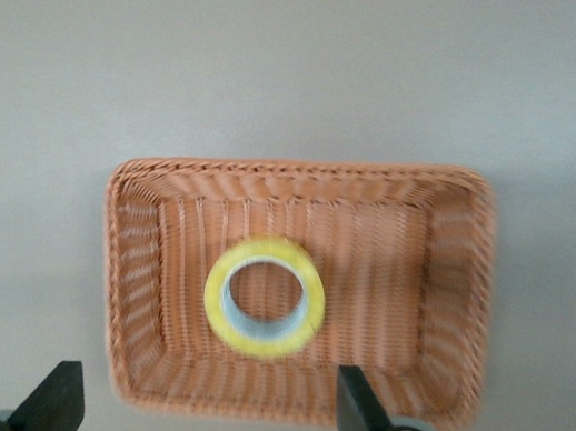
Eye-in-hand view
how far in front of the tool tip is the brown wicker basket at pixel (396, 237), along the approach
The remaining forward travel before the fingers are even with the brown wicker basket is 26.9 cm.

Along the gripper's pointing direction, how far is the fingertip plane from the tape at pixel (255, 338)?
Projected onto the approach axis, the distance from the fingertips to the tape comes to 24.5 cm.

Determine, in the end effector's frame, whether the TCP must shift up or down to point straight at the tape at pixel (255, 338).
In the gripper's frame, the vertical direction toward the tape at pixel (255, 338) is down.

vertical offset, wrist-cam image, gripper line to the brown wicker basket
Seen from the wrist camera, the brown wicker basket sits off the gripper axis vertically, at 2.8 cm up.

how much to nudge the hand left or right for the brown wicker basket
The left-right offset of the brown wicker basket with respect to the end effector is 16.8 cm right.

